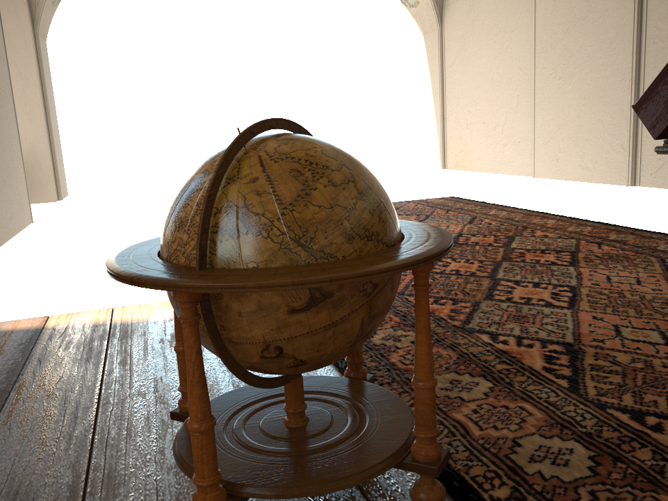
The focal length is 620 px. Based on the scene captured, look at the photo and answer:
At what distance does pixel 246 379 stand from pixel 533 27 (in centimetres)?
1418

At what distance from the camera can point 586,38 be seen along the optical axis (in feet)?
41.4

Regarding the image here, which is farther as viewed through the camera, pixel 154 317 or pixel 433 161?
pixel 433 161

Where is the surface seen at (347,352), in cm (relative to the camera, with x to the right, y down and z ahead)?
(5, 37, 220)

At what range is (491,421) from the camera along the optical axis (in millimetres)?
2839

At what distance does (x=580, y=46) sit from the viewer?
1283 cm

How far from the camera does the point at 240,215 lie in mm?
1935

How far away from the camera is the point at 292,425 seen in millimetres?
2446

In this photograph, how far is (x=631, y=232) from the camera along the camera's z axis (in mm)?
7172

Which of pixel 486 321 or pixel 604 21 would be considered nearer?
pixel 486 321

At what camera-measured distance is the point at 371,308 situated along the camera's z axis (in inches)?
82.6

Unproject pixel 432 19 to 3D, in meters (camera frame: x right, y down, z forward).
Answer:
(2.98, -6.96, 18.65)

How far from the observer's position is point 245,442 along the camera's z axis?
2345 mm

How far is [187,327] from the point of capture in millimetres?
1883

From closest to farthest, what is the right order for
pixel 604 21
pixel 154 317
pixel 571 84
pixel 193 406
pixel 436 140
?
pixel 193 406 → pixel 154 317 → pixel 604 21 → pixel 571 84 → pixel 436 140

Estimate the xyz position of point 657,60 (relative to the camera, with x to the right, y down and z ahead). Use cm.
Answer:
(581, -341, 1110)

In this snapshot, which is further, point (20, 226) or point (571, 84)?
point (571, 84)

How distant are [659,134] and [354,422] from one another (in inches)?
96.0

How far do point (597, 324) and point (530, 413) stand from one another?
1.45 meters

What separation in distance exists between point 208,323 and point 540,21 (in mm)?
14107

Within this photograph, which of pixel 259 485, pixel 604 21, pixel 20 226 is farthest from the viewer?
pixel 604 21

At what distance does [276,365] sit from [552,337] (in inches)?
93.4

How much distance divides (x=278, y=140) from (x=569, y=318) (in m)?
2.91
